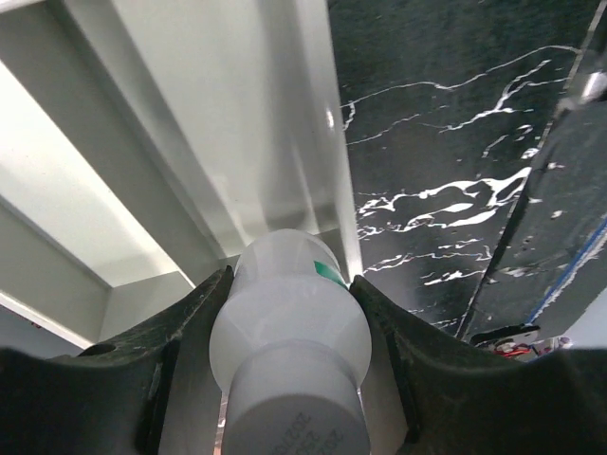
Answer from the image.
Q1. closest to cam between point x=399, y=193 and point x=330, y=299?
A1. Point x=330, y=299.

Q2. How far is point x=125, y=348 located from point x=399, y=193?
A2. 15 cm.

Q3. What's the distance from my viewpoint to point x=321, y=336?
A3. 9 cm.

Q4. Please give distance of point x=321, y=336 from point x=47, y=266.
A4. 14 cm.

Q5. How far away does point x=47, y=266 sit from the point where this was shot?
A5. 17 cm.

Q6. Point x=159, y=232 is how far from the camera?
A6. 14 cm.

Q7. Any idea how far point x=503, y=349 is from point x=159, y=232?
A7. 43 cm.

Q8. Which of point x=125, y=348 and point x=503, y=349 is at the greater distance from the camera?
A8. Point x=503, y=349.

